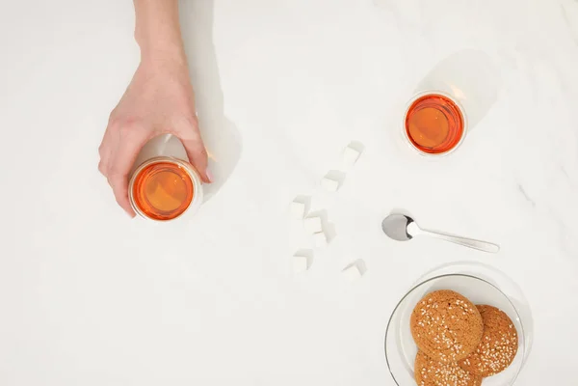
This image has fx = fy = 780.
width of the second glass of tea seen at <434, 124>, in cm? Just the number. 7.2
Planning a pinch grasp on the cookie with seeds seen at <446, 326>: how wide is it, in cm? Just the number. 7.7
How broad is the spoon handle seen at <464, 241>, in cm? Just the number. 0.9
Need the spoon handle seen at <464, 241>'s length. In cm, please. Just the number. 9.0
